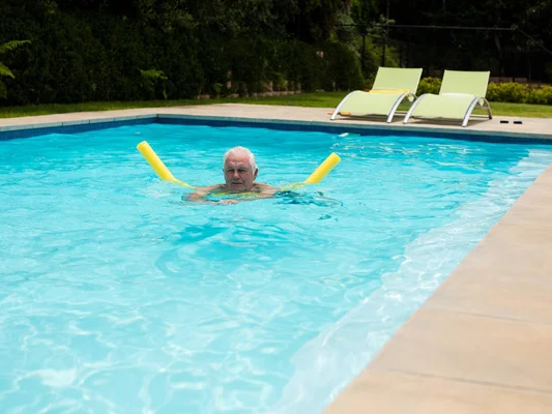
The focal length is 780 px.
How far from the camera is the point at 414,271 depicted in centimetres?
494

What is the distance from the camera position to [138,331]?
3910 mm

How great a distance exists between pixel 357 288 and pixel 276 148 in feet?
23.8

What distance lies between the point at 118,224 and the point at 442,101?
8.92 metres

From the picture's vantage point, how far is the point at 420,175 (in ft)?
30.8

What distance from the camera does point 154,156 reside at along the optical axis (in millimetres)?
7339

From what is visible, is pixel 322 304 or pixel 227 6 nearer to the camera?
pixel 322 304

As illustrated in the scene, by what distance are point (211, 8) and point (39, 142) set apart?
9823 millimetres

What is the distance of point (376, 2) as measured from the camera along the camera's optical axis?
137 ft

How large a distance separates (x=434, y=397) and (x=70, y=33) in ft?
48.1

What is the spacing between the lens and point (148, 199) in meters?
7.49

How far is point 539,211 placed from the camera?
17.8 feet

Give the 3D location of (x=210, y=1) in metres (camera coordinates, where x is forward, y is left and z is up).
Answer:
(19.96, 1.66, 5.23)

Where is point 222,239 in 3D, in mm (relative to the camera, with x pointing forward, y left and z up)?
(5936, 407, -247)

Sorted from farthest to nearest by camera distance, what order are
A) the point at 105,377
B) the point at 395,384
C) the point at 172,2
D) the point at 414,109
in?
the point at 172,2, the point at 414,109, the point at 105,377, the point at 395,384

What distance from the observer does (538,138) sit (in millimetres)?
12093

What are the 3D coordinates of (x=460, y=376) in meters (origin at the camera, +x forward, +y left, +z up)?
(2.55, -0.60, -0.55)

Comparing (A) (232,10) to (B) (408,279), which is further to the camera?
(A) (232,10)

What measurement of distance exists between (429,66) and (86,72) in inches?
539

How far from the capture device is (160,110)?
1520 cm

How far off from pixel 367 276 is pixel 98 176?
483 centimetres

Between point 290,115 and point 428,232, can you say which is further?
point 290,115

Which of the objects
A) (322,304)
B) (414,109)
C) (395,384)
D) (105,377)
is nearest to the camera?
(395,384)
